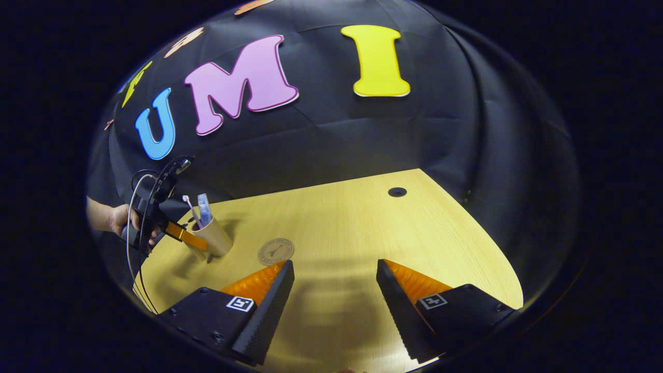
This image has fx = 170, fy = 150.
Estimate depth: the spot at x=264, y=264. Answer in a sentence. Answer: Along the camera's viewing axis, the spot at x=264, y=264 is 28.8 cm out.
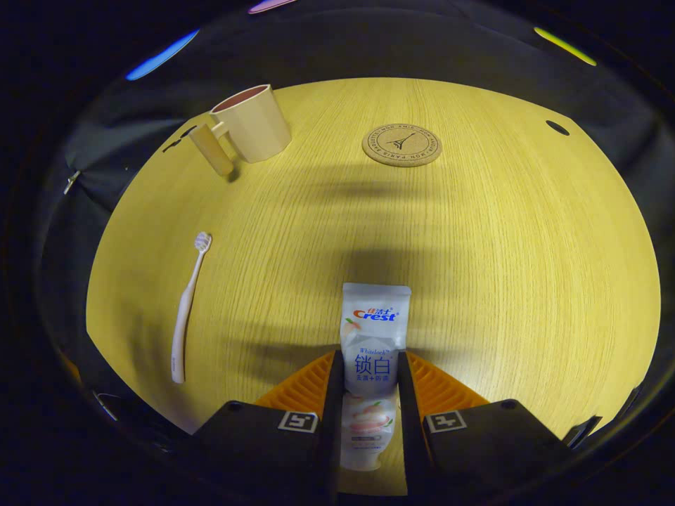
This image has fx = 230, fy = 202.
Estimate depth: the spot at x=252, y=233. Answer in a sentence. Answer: Along the camera's viewing axis, the spot at x=252, y=233 is 20.7 cm out.
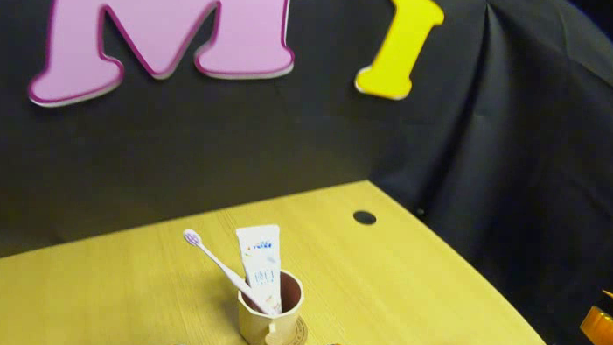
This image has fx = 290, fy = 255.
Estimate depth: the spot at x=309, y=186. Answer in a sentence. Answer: Along the camera's viewing axis, the spot at x=309, y=186 is 65.1 cm out.
